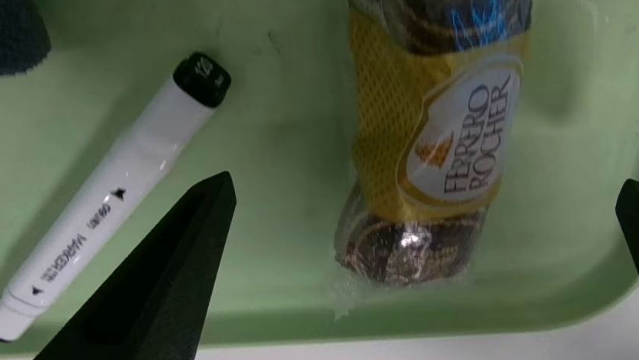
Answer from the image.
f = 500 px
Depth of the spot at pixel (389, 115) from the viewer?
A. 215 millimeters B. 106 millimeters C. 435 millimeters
B
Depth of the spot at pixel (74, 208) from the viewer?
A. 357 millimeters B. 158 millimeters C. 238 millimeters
B
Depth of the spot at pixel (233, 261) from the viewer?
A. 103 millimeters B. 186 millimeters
B
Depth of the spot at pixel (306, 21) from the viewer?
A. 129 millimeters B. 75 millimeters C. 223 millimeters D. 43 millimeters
A
